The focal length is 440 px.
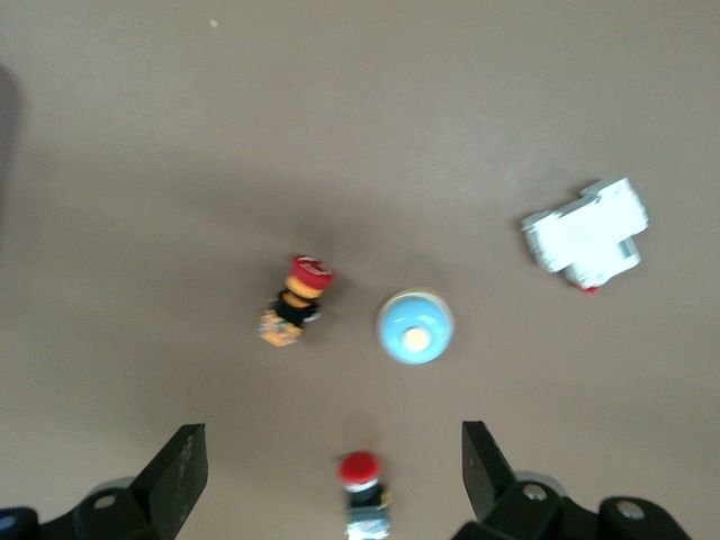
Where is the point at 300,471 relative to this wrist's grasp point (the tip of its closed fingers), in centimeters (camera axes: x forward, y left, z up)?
(27.0, 5.1, -14.1)

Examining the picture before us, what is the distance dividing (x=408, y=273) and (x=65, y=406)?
37.6cm

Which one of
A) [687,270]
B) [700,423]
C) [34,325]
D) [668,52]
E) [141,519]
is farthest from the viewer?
[34,325]

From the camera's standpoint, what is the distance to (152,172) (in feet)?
1.267

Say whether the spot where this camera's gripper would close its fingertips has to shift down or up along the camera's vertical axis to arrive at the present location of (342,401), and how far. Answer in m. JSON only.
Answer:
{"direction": "down", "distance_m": 0.064}

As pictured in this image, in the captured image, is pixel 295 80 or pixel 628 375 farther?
pixel 628 375

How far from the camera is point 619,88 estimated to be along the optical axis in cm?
34.1

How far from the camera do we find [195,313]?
409 millimetres

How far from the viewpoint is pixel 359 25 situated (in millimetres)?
348

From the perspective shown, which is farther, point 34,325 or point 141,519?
point 34,325

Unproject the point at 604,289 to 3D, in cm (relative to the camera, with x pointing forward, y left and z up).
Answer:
(37.3, -20.9, -1.5)

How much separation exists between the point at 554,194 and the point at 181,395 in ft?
1.288

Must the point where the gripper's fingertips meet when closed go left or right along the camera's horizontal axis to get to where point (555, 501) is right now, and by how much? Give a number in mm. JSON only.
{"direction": "right", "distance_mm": 56}

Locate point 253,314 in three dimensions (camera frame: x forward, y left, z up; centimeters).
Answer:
(40.5, 10.1, -4.0)

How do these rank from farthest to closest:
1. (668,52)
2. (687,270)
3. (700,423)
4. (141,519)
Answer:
(700,423)
(687,270)
(668,52)
(141,519)

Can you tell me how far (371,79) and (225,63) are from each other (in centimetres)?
12.4

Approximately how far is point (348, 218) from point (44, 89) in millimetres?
291

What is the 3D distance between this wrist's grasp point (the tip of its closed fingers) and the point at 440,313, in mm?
217

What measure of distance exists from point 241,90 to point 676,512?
0.552 meters

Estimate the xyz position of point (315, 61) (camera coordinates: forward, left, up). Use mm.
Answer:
(356, 39, 173)

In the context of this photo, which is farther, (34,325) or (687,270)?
(34,325)

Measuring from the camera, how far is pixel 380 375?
1.335 feet

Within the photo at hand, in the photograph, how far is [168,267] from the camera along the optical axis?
0.402 metres

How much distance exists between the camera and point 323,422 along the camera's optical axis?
42.1 centimetres

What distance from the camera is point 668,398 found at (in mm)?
387

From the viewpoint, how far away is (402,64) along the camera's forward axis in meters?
0.351

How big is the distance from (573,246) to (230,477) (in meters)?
0.391
